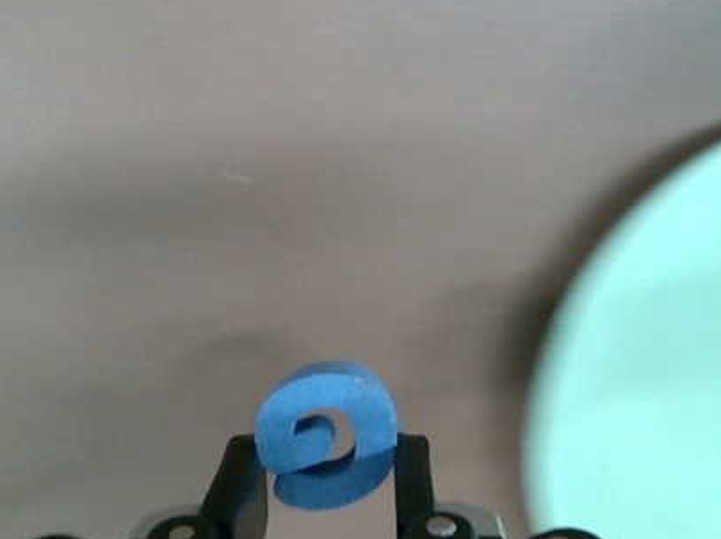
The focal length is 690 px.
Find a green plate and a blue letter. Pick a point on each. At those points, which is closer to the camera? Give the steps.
Green plate: pixel (689, 379), depth ~ 21.7 cm
Blue letter: pixel (323, 433), depth ~ 14.9 cm
Comparison: 14.9 < 21.7
Closer: blue letter
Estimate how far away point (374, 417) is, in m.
0.144
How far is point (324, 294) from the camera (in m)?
0.214
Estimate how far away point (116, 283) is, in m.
0.212
